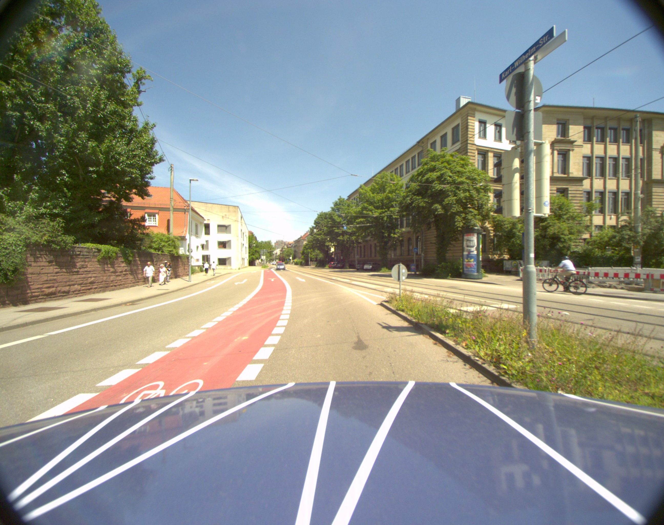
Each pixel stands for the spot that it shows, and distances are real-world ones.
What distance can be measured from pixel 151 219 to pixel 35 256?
20.4m

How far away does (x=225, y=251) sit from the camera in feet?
162

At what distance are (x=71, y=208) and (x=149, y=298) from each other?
24.4 feet

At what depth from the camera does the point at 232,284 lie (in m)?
18.8

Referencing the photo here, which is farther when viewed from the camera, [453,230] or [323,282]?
[453,230]

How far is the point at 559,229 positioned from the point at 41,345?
30426 millimetres

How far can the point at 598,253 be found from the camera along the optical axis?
19.0 metres

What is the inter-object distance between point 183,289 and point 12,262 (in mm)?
7749

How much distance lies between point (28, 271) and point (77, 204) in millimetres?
6419

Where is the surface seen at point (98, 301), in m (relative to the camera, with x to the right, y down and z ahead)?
(-10.61, 1.65, 10.52)

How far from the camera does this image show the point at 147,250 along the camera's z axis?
716 inches

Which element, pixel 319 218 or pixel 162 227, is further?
pixel 319 218

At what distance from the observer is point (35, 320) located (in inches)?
287

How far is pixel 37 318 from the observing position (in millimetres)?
7557

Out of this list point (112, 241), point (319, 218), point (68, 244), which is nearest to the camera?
point (68, 244)

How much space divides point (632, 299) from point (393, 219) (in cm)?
2467

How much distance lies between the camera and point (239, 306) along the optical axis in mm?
9341

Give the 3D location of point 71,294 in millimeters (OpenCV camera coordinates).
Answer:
(-11917, 1333, 10618)

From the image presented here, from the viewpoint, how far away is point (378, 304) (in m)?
8.96

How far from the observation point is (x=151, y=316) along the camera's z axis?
8.04m

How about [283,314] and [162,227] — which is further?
[162,227]

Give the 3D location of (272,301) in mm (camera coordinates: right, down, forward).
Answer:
(-2755, 1647, 10520)

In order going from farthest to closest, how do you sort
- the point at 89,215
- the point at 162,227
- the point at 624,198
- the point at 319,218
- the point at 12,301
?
the point at 319,218, the point at 624,198, the point at 162,227, the point at 89,215, the point at 12,301
